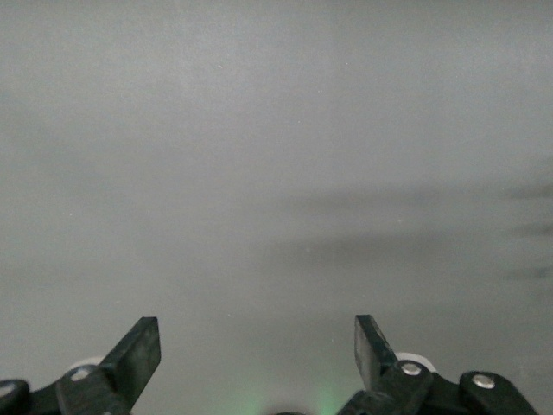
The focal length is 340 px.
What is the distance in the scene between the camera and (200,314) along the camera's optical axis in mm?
594

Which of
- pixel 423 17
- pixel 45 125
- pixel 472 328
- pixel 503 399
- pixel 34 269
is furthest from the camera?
pixel 472 328

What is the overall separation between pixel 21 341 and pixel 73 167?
35.0 centimetres

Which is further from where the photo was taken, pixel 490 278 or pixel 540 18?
pixel 490 278

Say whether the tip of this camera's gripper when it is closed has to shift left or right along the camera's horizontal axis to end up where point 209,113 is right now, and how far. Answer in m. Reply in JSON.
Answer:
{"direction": "left", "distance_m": 0.093}

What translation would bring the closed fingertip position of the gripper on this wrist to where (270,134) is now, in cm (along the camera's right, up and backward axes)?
(-0.2, 17.8, -34.3)

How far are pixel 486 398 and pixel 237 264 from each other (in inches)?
19.49

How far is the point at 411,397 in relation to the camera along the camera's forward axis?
0.09 metres

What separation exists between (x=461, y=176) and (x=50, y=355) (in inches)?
31.03

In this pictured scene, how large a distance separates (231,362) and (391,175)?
442mm

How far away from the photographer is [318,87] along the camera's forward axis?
1.603ft

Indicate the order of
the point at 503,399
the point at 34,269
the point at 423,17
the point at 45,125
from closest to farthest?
the point at 503,399
the point at 423,17
the point at 45,125
the point at 34,269

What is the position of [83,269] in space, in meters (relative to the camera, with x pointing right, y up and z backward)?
(-0.334, -0.099, -0.567)

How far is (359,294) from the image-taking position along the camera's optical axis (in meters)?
0.58

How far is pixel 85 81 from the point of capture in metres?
0.48

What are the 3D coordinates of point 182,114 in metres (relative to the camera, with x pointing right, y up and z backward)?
(-0.144, 0.144, -0.497)

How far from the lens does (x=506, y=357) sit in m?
0.63

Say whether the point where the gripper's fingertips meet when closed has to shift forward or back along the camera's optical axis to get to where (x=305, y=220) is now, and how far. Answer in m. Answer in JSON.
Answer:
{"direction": "forward", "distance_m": 0.382}

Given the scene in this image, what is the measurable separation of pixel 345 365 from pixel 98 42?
67.0 centimetres

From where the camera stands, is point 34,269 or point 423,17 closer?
point 423,17

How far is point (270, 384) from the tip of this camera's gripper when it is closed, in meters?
0.55

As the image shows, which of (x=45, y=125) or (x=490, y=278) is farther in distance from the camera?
(x=490, y=278)

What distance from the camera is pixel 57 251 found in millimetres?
557

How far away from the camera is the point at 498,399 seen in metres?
0.09

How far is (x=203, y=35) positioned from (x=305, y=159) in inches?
8.97

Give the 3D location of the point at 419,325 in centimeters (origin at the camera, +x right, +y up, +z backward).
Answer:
(25.5, -20.7, -60.5)

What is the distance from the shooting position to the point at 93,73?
18.89 inches
